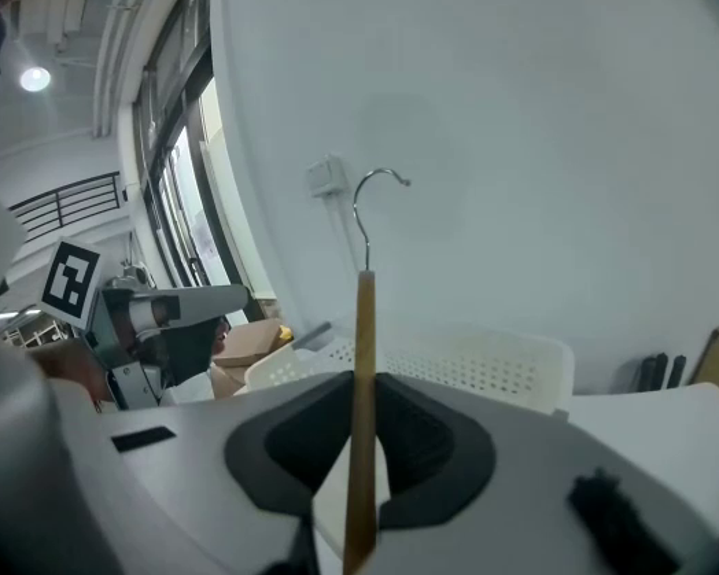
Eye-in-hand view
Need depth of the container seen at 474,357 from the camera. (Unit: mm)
Roughly 262 millimeters
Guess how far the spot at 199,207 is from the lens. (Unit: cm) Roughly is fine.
Roughly 138 centimeters
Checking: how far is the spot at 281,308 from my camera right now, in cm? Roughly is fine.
Roughly 74 centimeters
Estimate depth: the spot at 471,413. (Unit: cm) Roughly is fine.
Roughly 7 centimeters
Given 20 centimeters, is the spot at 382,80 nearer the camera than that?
No
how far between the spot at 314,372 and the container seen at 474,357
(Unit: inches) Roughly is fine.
Roughly 10 inches
